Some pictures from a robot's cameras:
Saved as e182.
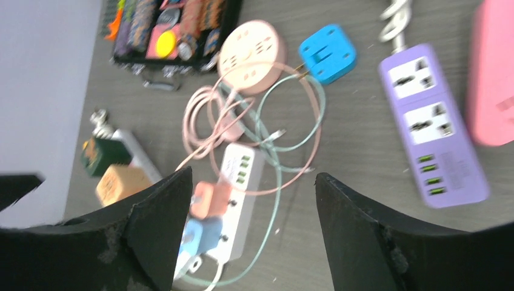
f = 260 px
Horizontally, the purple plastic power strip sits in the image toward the right.
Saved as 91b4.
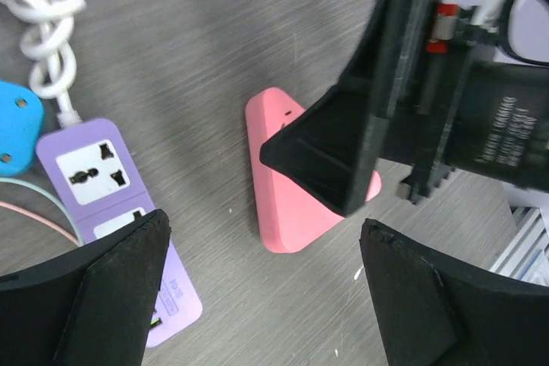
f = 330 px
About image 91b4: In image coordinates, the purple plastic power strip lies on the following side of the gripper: left.
